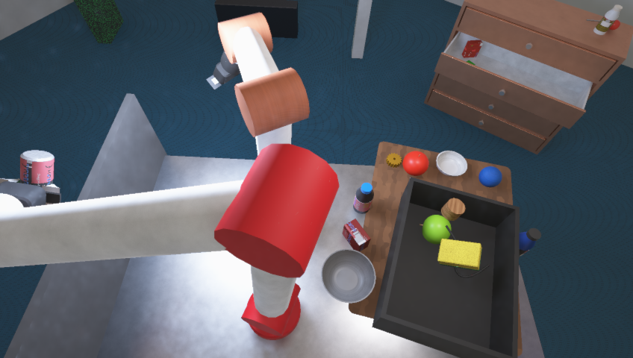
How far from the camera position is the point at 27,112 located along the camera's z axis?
212.3cm

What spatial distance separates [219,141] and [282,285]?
1.635m

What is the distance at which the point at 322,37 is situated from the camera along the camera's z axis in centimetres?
259.1

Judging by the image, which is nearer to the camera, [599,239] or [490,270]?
[490,270]

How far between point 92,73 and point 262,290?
2383 mm

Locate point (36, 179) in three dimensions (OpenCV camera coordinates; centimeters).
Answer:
(-55.4, 0.1, 70.2)

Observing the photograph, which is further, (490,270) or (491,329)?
(490,270)

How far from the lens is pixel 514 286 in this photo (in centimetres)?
84.5

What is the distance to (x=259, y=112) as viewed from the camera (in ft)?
1.871

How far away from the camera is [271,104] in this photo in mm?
574

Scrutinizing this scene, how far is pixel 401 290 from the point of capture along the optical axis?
949mm

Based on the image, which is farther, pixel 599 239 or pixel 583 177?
pixel 583 177

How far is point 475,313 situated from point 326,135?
4.486 feet

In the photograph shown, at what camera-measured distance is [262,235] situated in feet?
1.080

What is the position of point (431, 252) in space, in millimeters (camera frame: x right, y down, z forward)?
(329, 210, 1010)

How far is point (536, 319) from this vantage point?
61.50 inches

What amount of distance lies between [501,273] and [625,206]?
4.945 feet

